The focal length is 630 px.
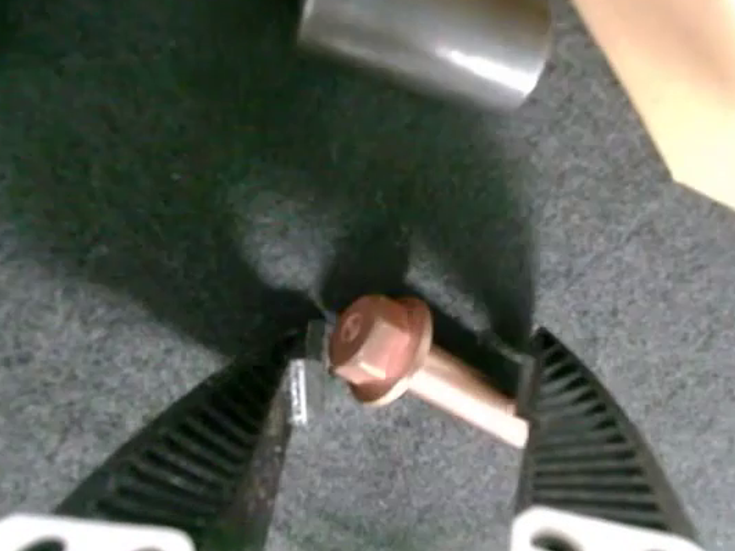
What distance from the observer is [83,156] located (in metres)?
0.094

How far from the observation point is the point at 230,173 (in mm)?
98

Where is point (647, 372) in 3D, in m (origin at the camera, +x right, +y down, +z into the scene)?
(0.053, 0.018, 0.122)

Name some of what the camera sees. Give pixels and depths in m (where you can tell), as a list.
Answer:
- copper bolt (398,356): 0.102 m
- dark sleeve (422,21): 0.085 m
- cardboard box wall (709,89)

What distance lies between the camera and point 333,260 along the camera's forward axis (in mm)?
106

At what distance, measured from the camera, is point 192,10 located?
0.290ft

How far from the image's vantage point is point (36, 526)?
0.072 m

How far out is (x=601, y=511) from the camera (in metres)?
0.084

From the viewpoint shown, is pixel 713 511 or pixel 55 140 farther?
pixel 713 511

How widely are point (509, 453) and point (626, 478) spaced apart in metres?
0.038

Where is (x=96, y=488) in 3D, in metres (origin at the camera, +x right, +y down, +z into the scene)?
(-0.034, 0.027, 0.080)

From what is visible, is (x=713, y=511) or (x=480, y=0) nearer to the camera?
(x=480, y=0)

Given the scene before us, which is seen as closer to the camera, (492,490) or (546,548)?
(546,548)

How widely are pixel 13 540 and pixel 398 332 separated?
0.190 ft

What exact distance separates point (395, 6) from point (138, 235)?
0.172 ft

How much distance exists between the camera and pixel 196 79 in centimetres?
9.2

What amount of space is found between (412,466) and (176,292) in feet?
0.183

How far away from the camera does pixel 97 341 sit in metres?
0.106
